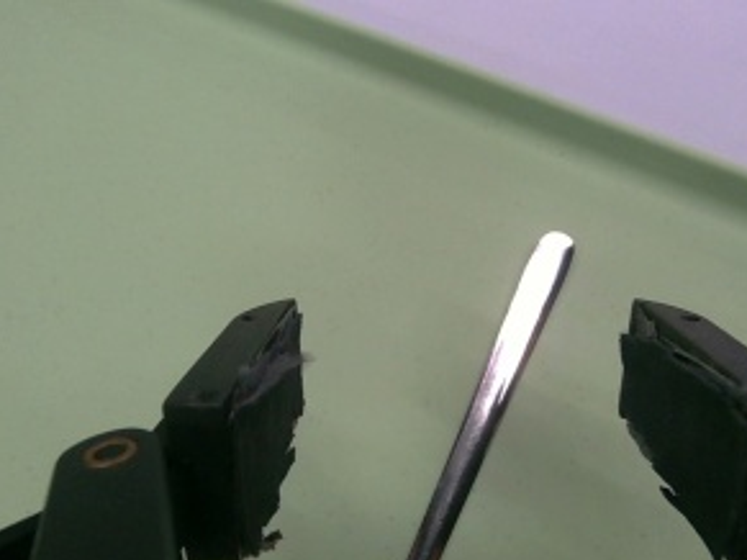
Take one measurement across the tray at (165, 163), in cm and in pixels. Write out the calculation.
Actual size ≈ 14.1 cm
Opposite edges: (406, 50), (406, 551)
Size in pixels = 551 − 50 = 501 px
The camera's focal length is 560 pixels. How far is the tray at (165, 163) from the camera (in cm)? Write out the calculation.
Distance from the camera = focal length × actual size / size in pixels = 560 × 14.1 / 501 = 15.8 cm
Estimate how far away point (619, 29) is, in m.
0.180
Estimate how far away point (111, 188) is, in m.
0.172
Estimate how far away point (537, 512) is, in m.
0.129
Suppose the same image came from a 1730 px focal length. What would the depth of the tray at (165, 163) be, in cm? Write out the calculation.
Distance from the camera = focal length × actual size / size in pixels = 1730 × 14.1 / 501 = 48.7 cm
